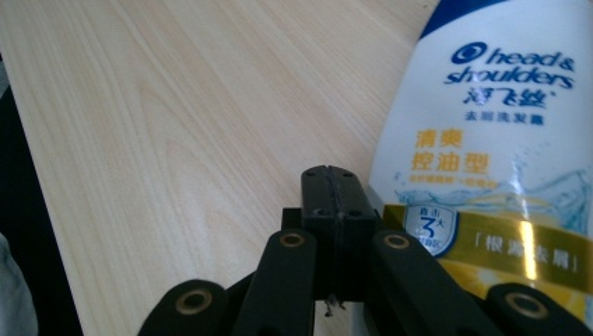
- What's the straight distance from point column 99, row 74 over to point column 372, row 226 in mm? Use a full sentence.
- The estimated distance from point column 372, row 226 to point column 99, row 74 is 180 millimetres.
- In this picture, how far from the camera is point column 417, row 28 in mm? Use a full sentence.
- Relative to the camera, point column 417, row 28 sits at a depth of 142 millimetres.
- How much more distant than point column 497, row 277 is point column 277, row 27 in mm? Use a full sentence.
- From the viewpoint, point column 277, row 27 is farther than point column 497, row 277 by approximately 81 millimetres.
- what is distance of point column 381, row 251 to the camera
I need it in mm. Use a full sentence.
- The estimated depth of point column 381, row 251 from the camera is 66 millimetres.
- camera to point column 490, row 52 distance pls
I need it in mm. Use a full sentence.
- The range from the camera to point column 490, row 52 is 94 millimetres.
